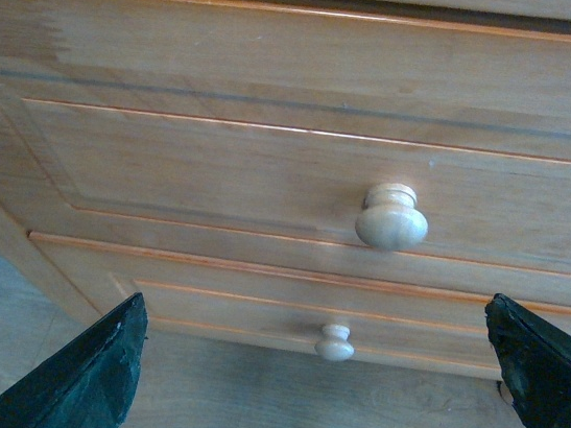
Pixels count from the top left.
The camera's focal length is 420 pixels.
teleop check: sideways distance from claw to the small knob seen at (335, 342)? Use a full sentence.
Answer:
With respect to the gripper tips, the lateral displacement of the small knob seen at (335, 342) is 1.2 inches to the right.
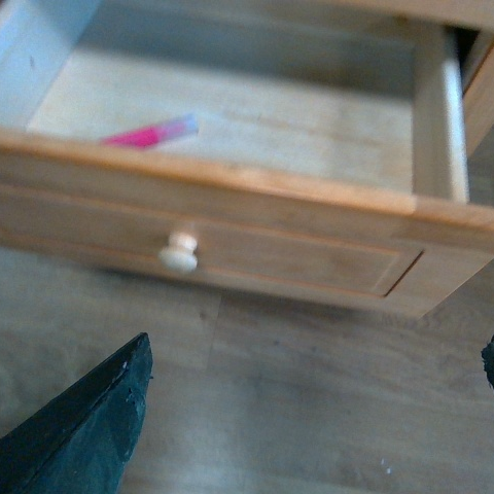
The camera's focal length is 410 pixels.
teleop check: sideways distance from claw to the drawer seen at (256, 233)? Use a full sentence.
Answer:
With respect to the gripper tips, the lateral displacement of the drawer seen at (256, 233) is 0.8 inches to the left.
